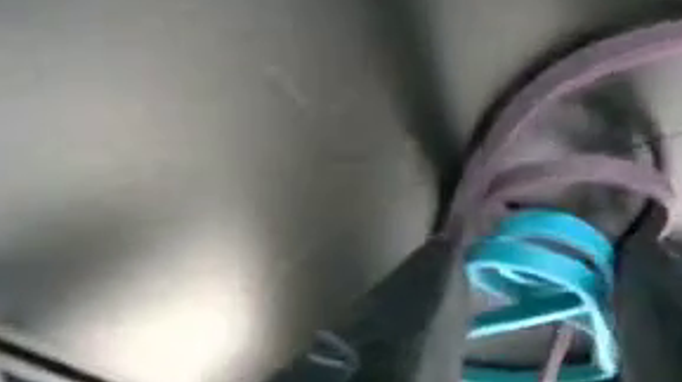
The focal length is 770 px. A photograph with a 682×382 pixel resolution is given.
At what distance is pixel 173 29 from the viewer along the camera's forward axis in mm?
105

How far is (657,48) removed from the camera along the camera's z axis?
9.5 cm

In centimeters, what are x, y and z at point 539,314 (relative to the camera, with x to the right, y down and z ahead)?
(3.1, 2.0, 11.9)

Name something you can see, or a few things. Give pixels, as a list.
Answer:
- bunched blue rubber band (551, 274)

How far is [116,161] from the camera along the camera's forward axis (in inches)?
5.08

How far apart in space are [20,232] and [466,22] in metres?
0.09

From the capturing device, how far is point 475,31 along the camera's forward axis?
0.10 m

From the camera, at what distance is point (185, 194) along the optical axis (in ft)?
0.44

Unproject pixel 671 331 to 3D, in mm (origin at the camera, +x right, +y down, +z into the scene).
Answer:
(35, 15, 78)

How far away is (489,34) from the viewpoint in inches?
3.91

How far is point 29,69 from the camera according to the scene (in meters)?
0.11

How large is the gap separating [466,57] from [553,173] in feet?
0.07

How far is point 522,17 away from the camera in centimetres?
9.6
